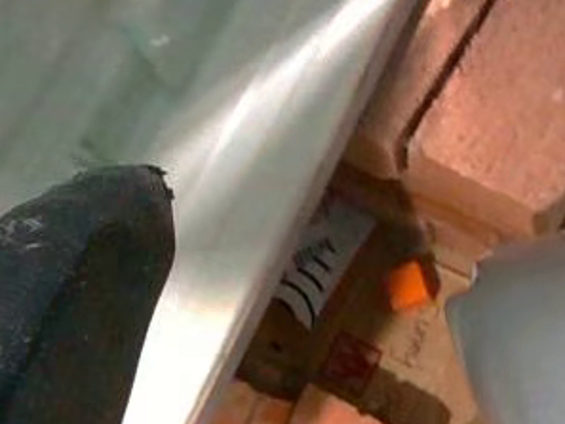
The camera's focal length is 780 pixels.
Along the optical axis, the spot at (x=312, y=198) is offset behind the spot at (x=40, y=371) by 0.345 m.
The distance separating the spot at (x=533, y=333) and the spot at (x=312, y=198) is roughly 0.207 m.
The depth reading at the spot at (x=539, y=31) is 0.454 m.
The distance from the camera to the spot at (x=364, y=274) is 0.633 m.
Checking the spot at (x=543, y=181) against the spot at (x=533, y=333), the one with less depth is the spot at (x=533, y=333).
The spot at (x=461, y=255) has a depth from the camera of 0.572 m.
